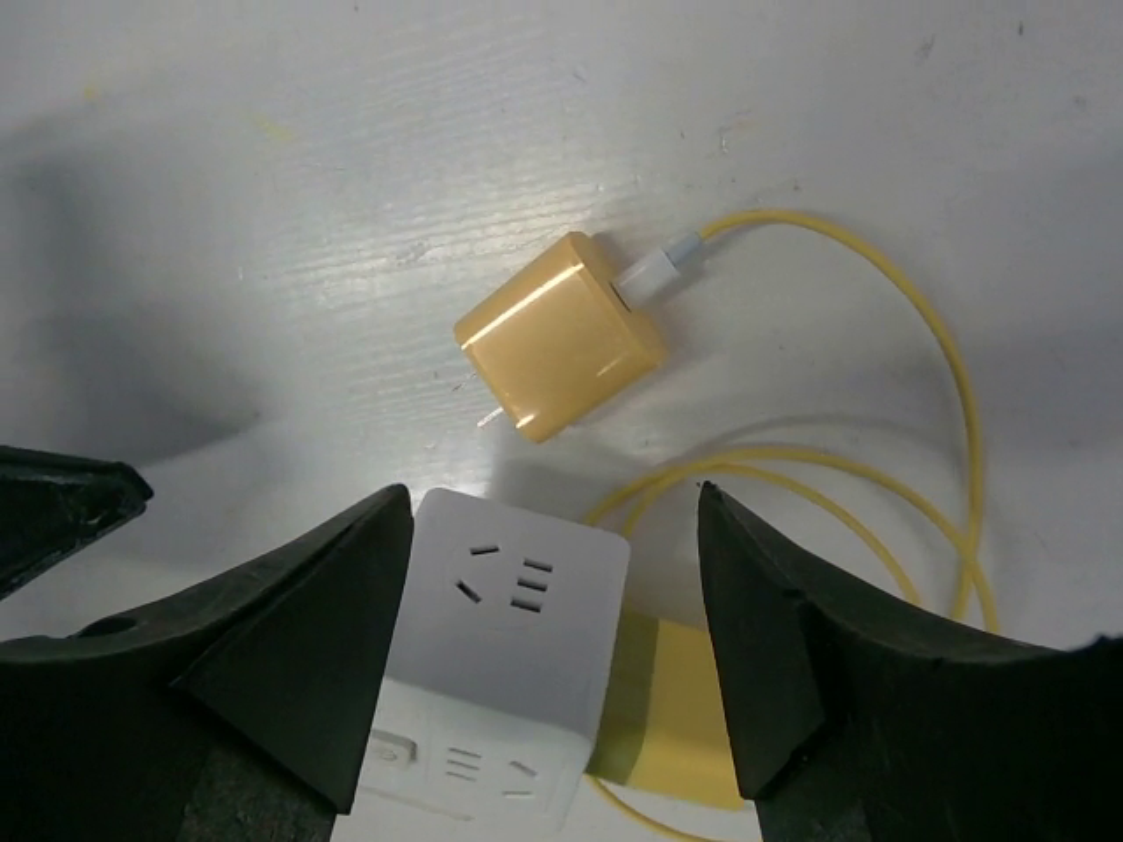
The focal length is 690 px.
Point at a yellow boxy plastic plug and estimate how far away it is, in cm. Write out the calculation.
Pixel: (555, 342)
Opposite edges: (487, 384), (695, 245)
Span in pixels = √((695 - 487)² + (384 - 245)²) = 250 px
Real span ≈ 6.9 cm
Depth = focal length × real span / span in pixels = 690 × 6.9 / 250 = 19.0 cm
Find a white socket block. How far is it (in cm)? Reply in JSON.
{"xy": [504, 632], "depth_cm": 15.9}
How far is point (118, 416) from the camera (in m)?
0.26
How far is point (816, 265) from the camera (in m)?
0.18
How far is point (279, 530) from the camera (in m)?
0.25
